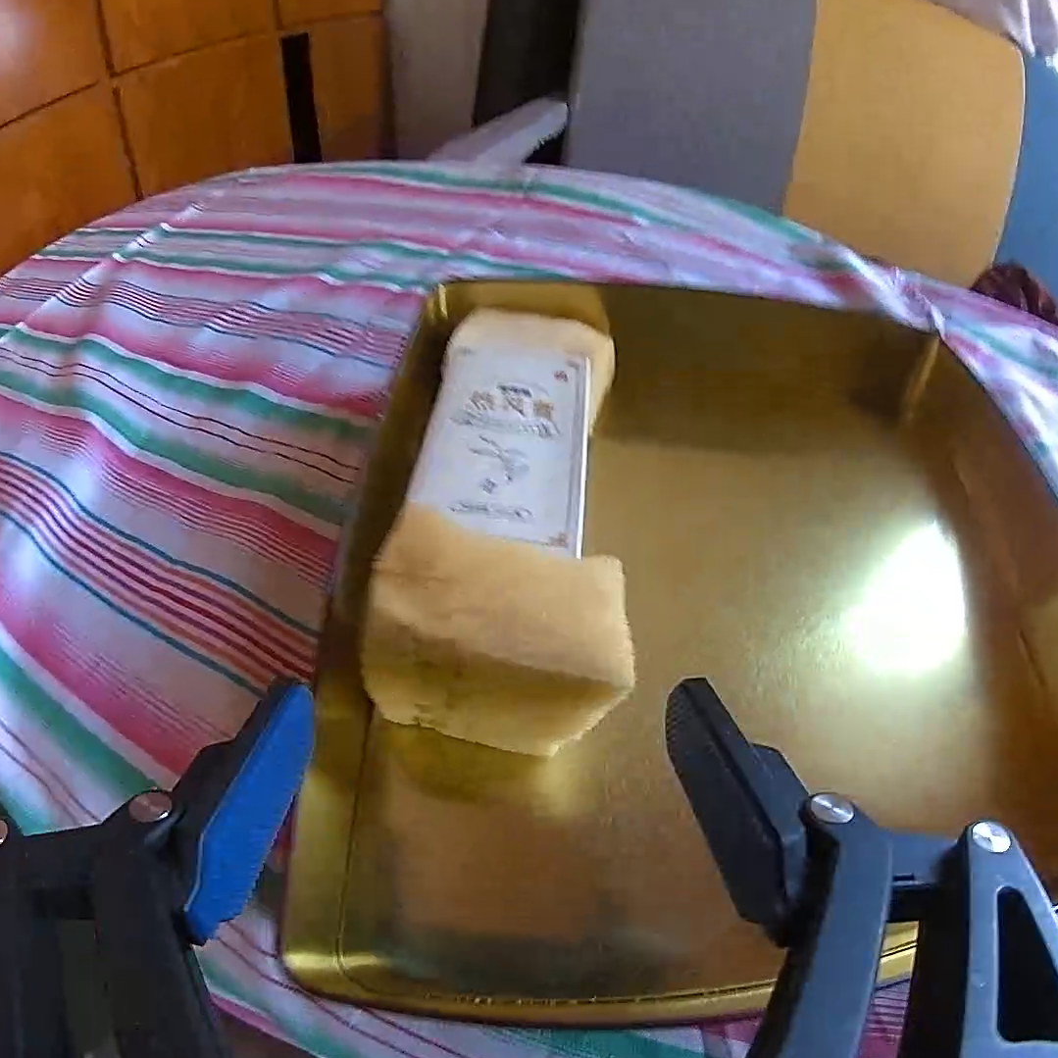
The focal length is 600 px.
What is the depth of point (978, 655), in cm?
18.6
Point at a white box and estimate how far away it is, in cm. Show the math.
Location: (518, 446)
Edge pixels: (426, 432), (585, 457)
Span in the image = sqrt((585 - 426)^2 + (457 - 432)^2) = 161 px
Actual span: about 5.1 cm
Distance from the camera = focal length * actual span / span in the image = 600 * 5.1 / 161 = 19.0 cm
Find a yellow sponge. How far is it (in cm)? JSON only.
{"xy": [503, 642], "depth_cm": 12.8}
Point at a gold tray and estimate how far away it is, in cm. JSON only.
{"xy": [846, 583], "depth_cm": 21.3}
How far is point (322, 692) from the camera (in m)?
0.136
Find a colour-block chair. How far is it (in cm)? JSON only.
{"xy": [846, 93], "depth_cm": 62.0}
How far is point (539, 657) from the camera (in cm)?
12.8
